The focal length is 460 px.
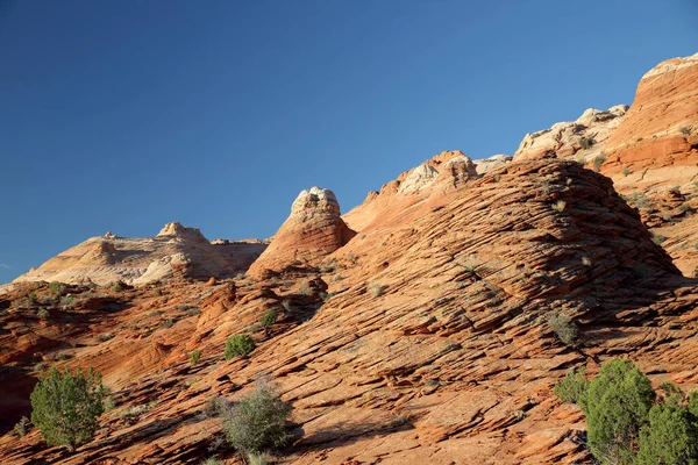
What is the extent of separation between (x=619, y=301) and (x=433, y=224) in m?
7.70

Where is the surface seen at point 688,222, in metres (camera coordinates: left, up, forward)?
(-22.98, 0.67, 31.48)

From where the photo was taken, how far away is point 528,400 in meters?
13.2

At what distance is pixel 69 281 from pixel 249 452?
58094mm

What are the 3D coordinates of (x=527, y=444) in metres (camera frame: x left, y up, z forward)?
(-4.40, -5.23, 11.44)

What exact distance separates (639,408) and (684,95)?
50563 millimetres

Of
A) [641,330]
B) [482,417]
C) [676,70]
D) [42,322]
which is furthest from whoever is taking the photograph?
[676,70]

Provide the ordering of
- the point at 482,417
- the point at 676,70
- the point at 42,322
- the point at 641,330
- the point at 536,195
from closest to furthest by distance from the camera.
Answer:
the point at 482,417 → the point at 641,330 → the point at 536,195 → the point at 42,322 → the point at 676,70

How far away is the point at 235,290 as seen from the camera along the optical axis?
31797 mm

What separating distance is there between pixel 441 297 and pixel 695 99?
46183 millimetres

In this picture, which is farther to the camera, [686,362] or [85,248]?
[85,248]

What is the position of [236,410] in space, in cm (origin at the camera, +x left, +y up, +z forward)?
(353, -561, 1460)

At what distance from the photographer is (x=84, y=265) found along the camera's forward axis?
65.5 metres

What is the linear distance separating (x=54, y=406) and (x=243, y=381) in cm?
698

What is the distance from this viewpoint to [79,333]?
33.8 m

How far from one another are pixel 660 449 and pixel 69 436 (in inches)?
711

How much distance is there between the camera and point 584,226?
18.8m

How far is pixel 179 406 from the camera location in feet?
57.5

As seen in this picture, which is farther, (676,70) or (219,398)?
(676,70)

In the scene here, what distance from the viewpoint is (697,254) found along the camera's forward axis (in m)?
26.2

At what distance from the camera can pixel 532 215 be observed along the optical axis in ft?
60.7

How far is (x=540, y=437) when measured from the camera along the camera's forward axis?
1145cm

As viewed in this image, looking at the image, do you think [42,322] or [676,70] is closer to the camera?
[42,322]
